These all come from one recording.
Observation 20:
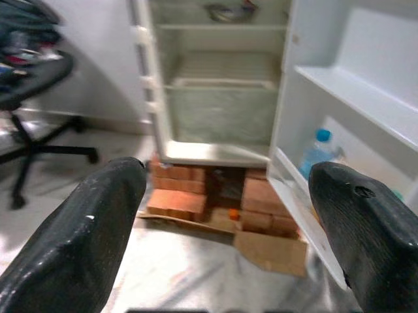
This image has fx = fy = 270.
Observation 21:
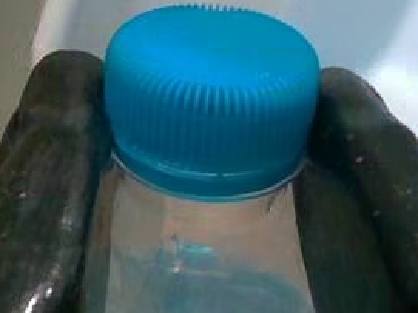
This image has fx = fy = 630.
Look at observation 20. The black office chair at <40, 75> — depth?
About 92.5 centimetres.
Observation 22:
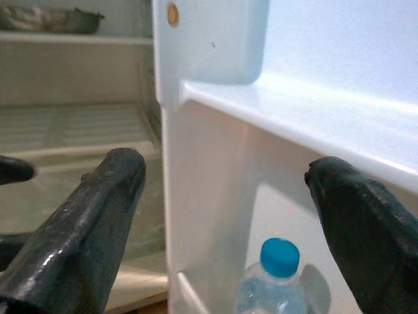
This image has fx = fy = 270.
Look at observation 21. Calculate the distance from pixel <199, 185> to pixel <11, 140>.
About 2.5 centimetres.
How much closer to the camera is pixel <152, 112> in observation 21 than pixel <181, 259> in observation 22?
21.2 centimetres.
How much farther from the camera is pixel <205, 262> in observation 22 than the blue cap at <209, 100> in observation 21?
21.9 centimetres.
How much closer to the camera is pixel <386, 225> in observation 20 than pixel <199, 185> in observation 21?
2.1 centimetres.
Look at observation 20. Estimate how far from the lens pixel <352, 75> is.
About 47.3 centimetres.
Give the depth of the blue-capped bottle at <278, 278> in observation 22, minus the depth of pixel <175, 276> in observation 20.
-62.0 centimetres.
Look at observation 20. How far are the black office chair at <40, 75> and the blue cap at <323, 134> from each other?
About 94.9 centimetres.
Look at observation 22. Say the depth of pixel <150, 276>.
About 46.3 centimetres.
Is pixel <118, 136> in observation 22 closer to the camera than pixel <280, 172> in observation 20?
Yes.
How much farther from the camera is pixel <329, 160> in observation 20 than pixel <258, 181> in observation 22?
29.1 centimetres.
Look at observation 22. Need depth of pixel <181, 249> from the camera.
About 28.4 centimetres.
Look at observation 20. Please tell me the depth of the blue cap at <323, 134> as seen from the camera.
About 52.9 centimetres.
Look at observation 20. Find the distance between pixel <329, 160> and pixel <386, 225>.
About 52.7 centimetres.
